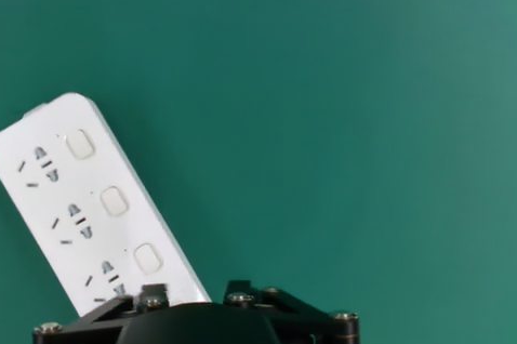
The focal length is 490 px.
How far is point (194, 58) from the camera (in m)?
0.34
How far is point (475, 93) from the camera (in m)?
0.34
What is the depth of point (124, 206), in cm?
31.2
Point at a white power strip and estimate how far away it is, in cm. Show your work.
Location: (104, 237)
Edges: (43, 250), (145, 190)
Apparent size = sqrt((145 - 43)^2 + (250 - 190)^2) = 118 px
Real size ≈ 7.6 cm
Distance from the camera = focal length * real size / apparent size = 490 * 7.6 / 118 = 31.6 cm
